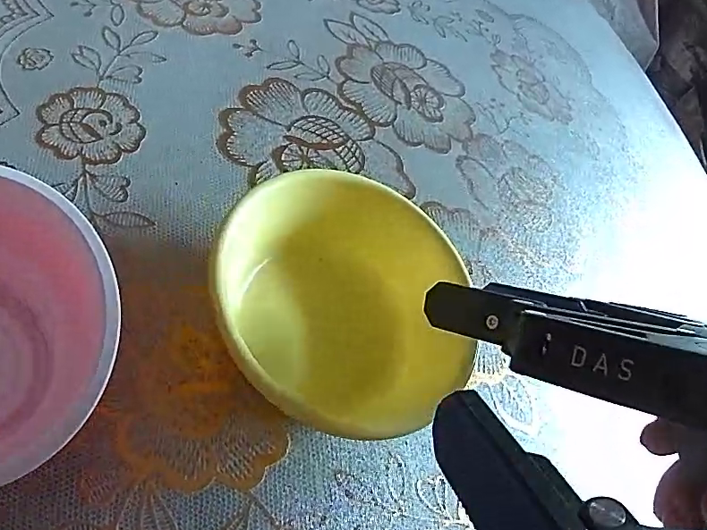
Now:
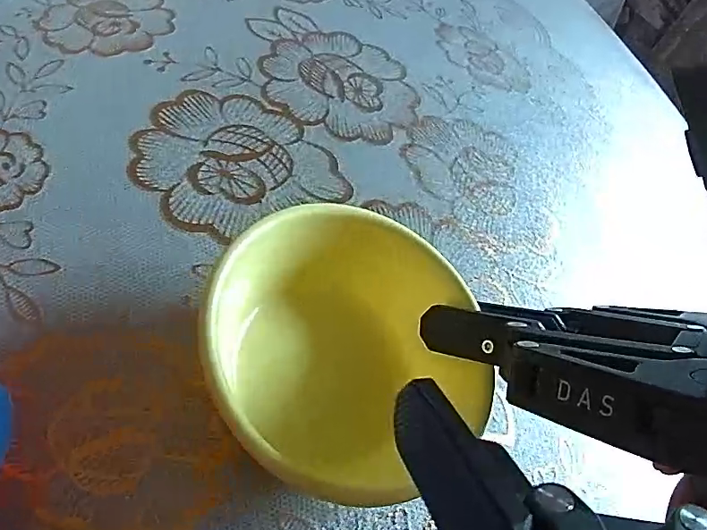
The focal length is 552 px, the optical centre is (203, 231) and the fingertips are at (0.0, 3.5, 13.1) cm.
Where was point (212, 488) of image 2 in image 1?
[283, 441]
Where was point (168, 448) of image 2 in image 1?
[246, 400]
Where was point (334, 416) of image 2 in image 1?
[374, 389]
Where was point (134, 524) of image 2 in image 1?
[210, 468]
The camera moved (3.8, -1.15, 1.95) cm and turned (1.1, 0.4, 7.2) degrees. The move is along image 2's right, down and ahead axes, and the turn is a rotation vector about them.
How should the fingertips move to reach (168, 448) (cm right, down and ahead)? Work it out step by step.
In image 1: (246, 400)
Lens distortion: small
With the camera's turn undone = (246, 400) rotated by (-1.1, -0.4, -7.2) degrees = (264, 405)
Shift in x = 264 − 168 = 96 px
Pixels from centre = 264 − 203 = 61 px
Depth = (focal length × move right − pixels from centre × move ahead) ÷ shift = (552 × 3.8 − 61 × 1.95) ÷ 96 = (2097.6 − 118.95) ÷ 96 = 1978.65 ÷ 96 = 20.6 cm
Right of the camera ≈ -1.4 cm
Down from the camera ≈ 8.6 cm
From the fingertips = (right, down, depth) − fingertips = (-1.4, 8.6, 20.6) − (0.0, 3.5, 13.1) = (-1.4, 5.1, 7.5) cm
If I closed now, would that point be between the fingertips? no
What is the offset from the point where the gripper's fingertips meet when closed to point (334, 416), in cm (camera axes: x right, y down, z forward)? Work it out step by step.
In image 1: (374, 389)
Lens distortion: too large to triangulate
Estimated depth ≈ 20.0 cm
Right of the camera ≈ 5.1 cm
Down from the camera ≈ 7.2 cm
From the fingertips = (right, down, depth) − fingertips = (5.1, 7.2, 20.0) − (0.0, 3.5, 13.1) = (5.1, 3.7, 6.9) cm
If I closed now, would that point be between the fingertips? no
